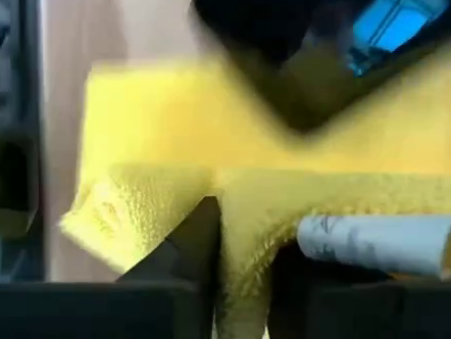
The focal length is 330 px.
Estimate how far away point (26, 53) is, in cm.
19.3
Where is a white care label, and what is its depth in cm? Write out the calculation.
Location: (379, 242)
Opposite edges: (299, 246), (445, 246)
Size in the image = 445 - 299 = 146 px
Actual size ≈ 2.5 cm
Distance = focal length × actual size / size in the image = 330 × 2.5 / 146 = 5.7 cm
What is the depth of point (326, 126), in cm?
13.1
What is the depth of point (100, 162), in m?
0.148
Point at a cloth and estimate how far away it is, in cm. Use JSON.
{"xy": [289, 216], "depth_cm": 7.7}
